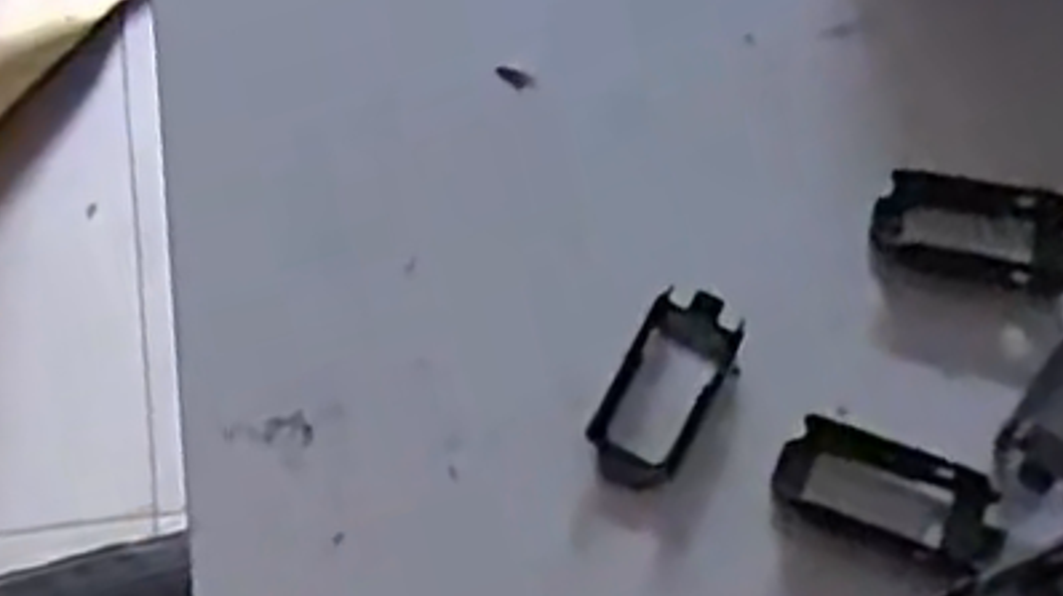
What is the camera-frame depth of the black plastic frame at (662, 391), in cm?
37.9
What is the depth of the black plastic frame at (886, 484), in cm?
36.7
